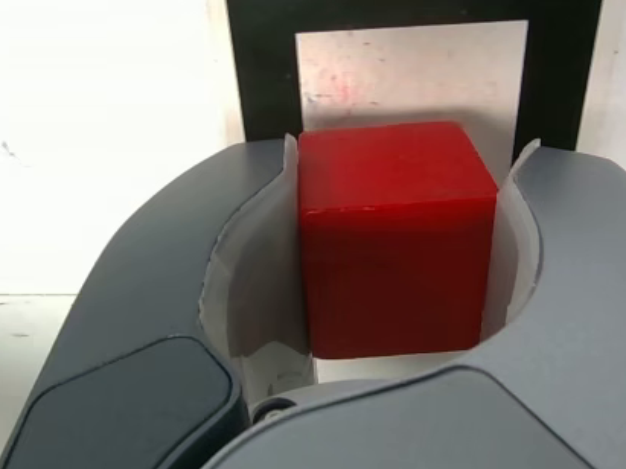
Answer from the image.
Camera-to-cube at pixel [396, 236] range? Use a full sentence.
The z-distance from the camera to the cube at pixel [396, 236] is 11.7 cm.

Give the depth of pixel [143, 446] relative to the camera. Use a full sentence.
Looking through the camera, pixel [143, 446] is about 6.4 cm away.

What's the z-distance of pixel [480, 99] from the camera? Use a full sentence.
Looking through the camera, pixel [480, 99] is about 16.7 cm away.

Quick sanity check: pixel [600, 20] more than 10 cm out from the camera?
Yes.

What distance is pixel [215, 408] from the camera at? Use a full sentence.
The depth of pixel [215, 408] is 6.7 cm.

Who is nearer to the camera, pixel [401, 113] or pixel [76, 245]? Use a full sentence.
Looking at pixel [401, 113] and pixel [76, 245], the camera sits closer to pixel [401, 113].

What's the camera's distance to pixel [58, 449]? Use a full sentence.
The image puts pixel [58, 449] at a depth of 6.4 cm.

how far between the cube at pixel [396, 236] and pixel [480, 99]
Use a full sentence.
The real-world distance between the cube at pixel [396, 236] and pixel [480, 99] is approximately 7.0 cm.

